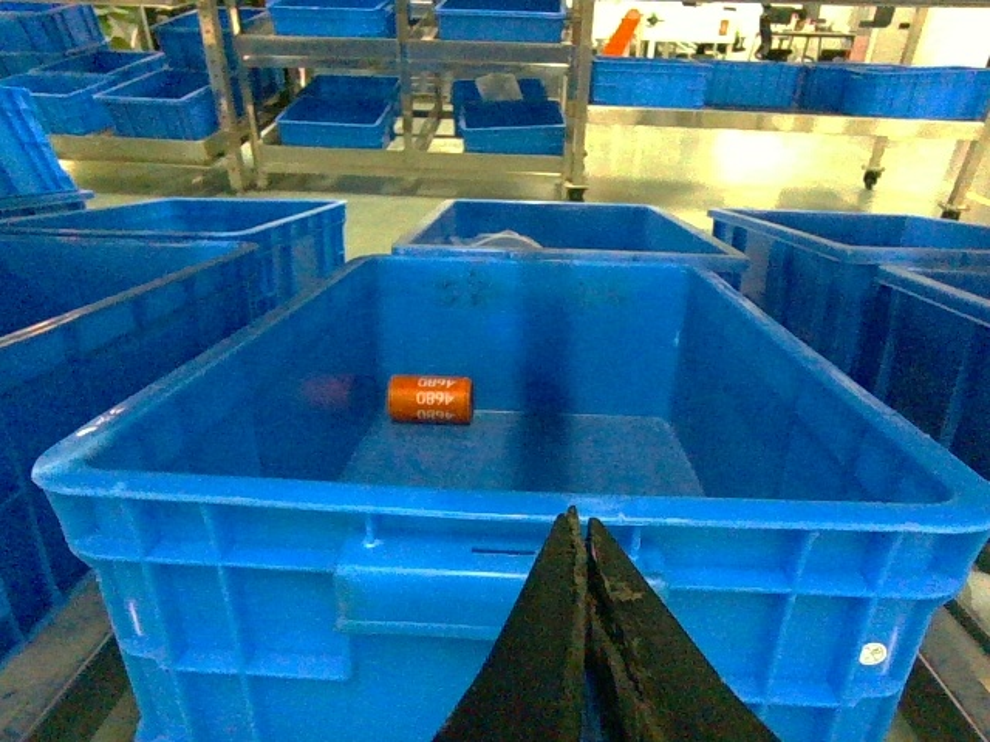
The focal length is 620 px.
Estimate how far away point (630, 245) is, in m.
1.03
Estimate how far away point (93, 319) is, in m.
0.38
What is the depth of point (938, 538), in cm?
19.7
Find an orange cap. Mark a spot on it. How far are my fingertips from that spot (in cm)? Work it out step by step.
Where the fingertips would meet: at (561, 526), depth ≈ 10.1 cm
Orange cap: at (429, 396), depth ≈ 58.8 cm
Ahead = object depth − fingertip depth = 58.8 − 10.1 = 48.7 cm
Right of the fingertips ≈ -8.2 cm
Down from the fingertips ≈ -1.2 cm
Distance = √(ahead² + right² + down²) = √(48.7² + (-8.2)² + (-1.2)²) = 49.4 cm
